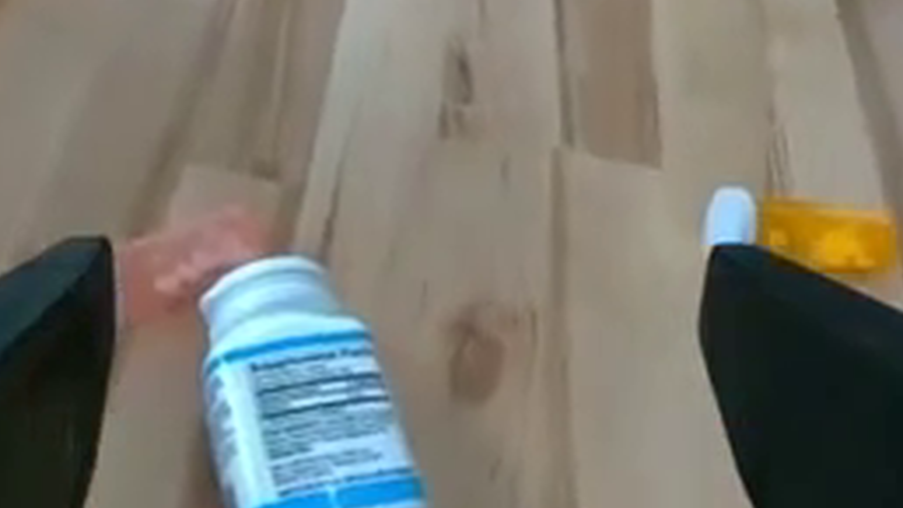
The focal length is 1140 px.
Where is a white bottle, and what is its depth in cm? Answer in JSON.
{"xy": [306, 425], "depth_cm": 29.9}
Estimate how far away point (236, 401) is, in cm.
30.4
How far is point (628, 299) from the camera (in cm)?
38.7
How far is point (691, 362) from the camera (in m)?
0.37
